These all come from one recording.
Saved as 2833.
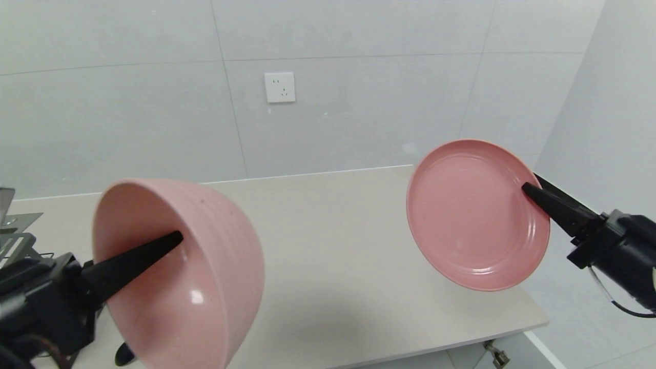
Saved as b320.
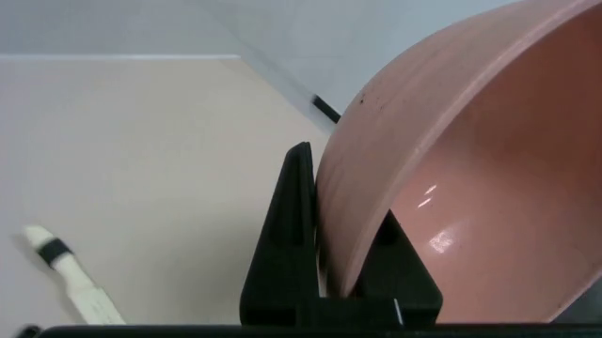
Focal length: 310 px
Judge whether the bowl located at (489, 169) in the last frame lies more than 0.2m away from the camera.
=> No
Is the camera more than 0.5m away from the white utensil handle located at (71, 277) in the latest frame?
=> No
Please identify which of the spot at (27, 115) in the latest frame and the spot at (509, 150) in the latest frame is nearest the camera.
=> It's the spot at (509, 150) in the latest frame.
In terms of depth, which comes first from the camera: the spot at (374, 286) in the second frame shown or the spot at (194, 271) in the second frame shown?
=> the spot at (374, 286) in the second frame shown
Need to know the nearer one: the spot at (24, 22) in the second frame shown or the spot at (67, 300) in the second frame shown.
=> The spot at (67, 300) in the second frame shown is the nearer one.
